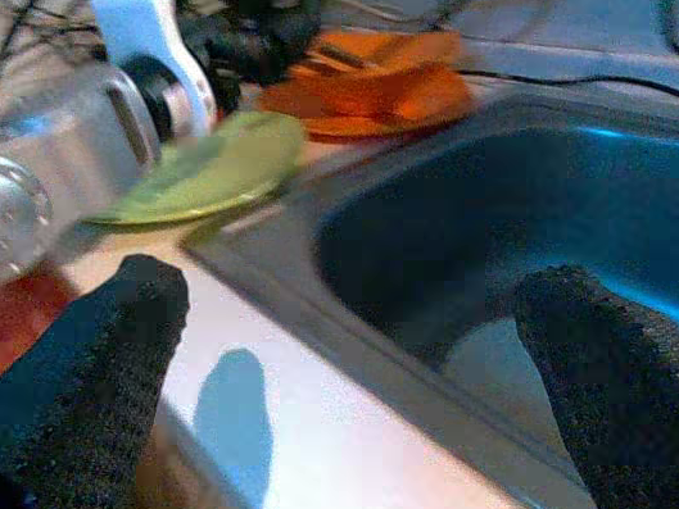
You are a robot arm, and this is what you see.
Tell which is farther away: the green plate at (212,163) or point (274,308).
green plate at (212,163)
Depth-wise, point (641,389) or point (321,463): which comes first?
point (641,389)
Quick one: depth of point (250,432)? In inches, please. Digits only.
8.4
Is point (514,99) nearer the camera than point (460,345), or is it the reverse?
point (460,345)
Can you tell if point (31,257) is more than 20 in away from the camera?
no
